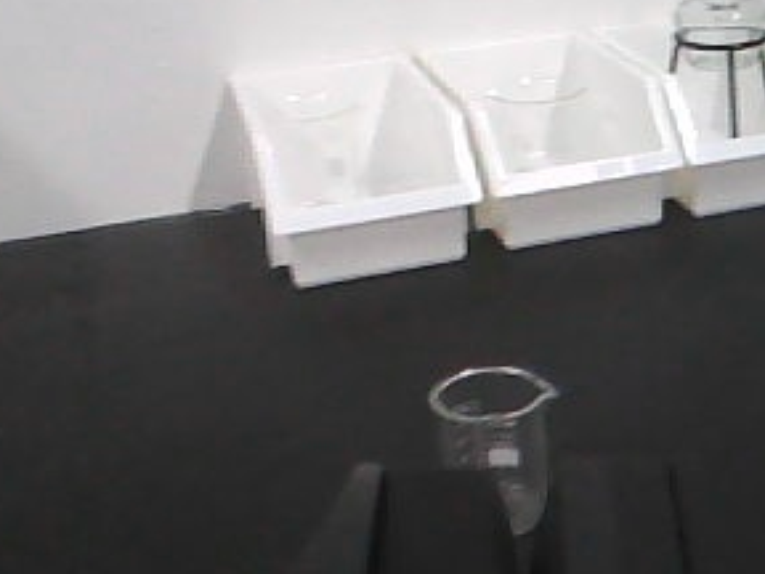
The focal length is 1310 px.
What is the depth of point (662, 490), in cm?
11.1
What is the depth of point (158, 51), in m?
1.07
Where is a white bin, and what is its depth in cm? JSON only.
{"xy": [362, 160], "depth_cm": 110.7}
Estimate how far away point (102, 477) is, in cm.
73.2
